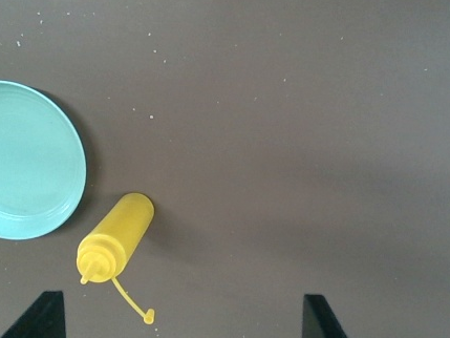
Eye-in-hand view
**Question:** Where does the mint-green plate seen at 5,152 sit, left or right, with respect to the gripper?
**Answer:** left

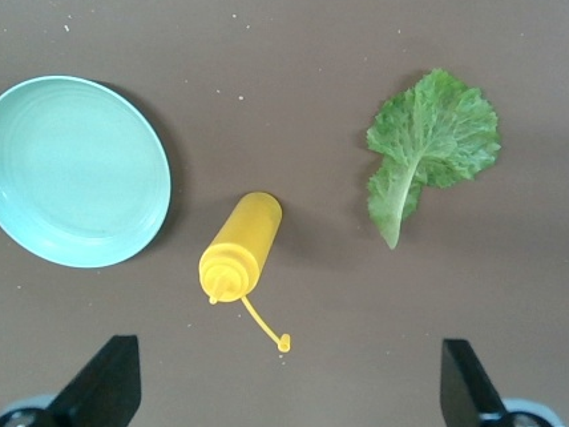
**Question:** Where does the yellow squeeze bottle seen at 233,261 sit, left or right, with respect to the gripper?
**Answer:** left

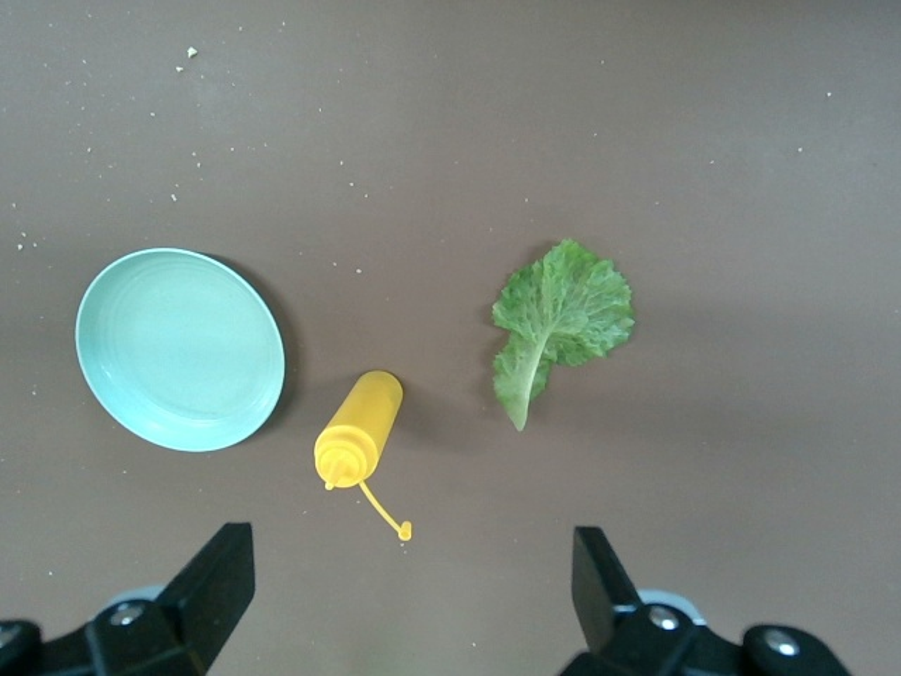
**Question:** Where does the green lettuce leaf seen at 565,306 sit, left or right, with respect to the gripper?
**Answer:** right

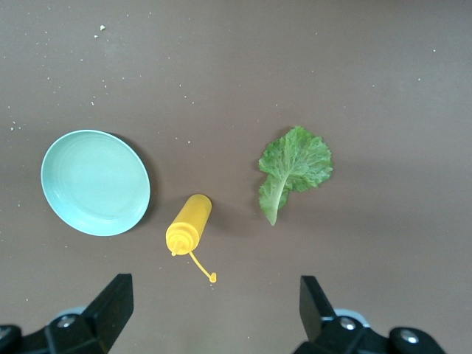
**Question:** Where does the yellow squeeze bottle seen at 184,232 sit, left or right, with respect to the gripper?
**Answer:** left

